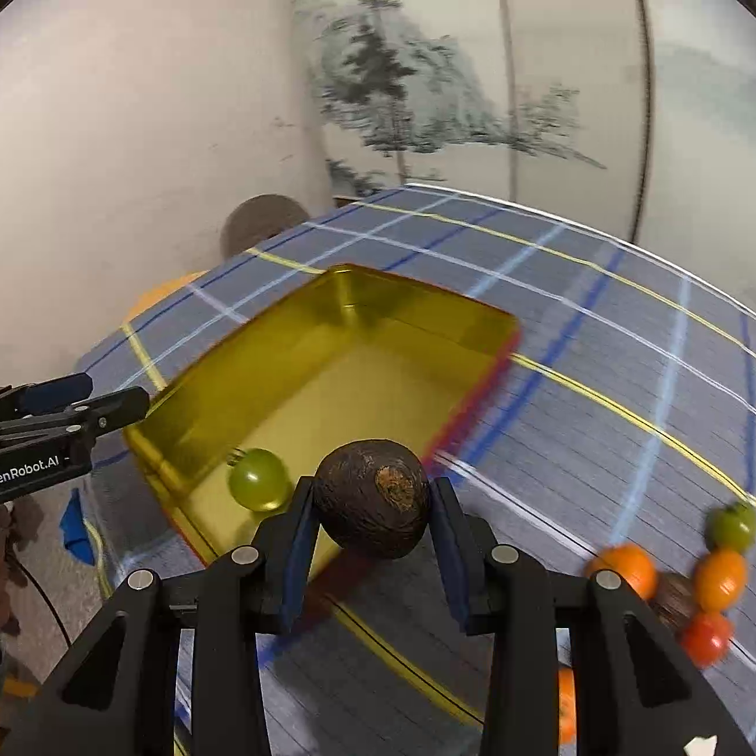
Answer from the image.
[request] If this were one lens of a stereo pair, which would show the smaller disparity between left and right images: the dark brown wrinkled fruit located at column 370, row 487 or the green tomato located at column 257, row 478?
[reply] The green tomato.
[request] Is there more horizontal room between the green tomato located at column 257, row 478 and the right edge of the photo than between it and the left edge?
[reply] Yes.
